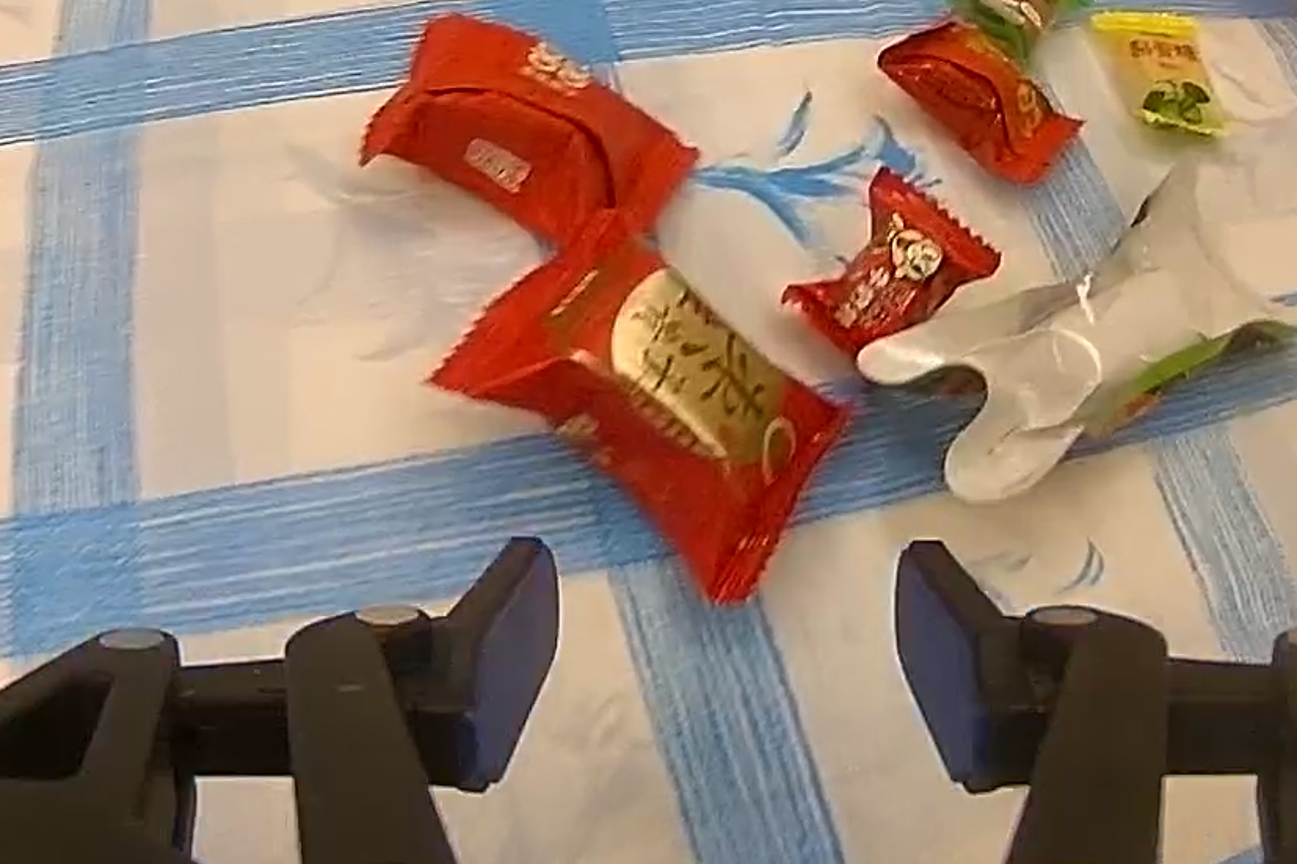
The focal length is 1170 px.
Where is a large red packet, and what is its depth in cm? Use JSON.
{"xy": [646, 417], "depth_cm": 19.4}
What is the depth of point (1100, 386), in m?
0.22
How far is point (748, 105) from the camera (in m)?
0.27
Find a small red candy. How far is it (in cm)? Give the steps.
Pixel: (890, 276)
Edge pixels: (834, 347), (947, 208)
Span in the image = √((947 - 834)² + (347 - 208)²) = 179 px
True span ≈ 3.7 cm
Distance = focal length × true span / span in the image = 1170 × 3.7 / 179 = 24.2 cm
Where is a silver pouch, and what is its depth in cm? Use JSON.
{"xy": [1062, 355], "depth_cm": 21.8}
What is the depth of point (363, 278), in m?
0.23
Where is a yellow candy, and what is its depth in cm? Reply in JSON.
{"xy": [1172, 72], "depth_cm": 28.8}
